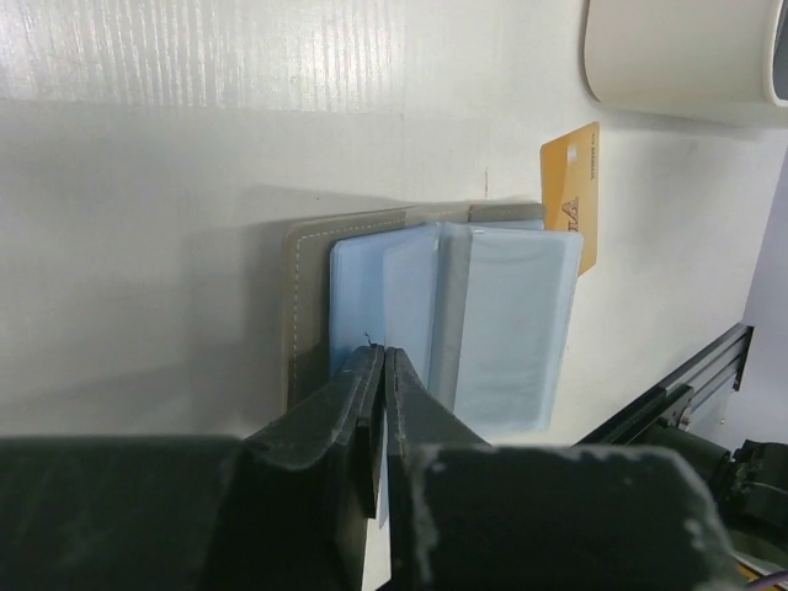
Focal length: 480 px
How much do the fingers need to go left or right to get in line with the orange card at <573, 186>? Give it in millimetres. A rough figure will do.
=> 96 mm to the right
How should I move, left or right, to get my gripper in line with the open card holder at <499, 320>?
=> Right
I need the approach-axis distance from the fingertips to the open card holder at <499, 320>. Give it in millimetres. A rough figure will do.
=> 36 mm
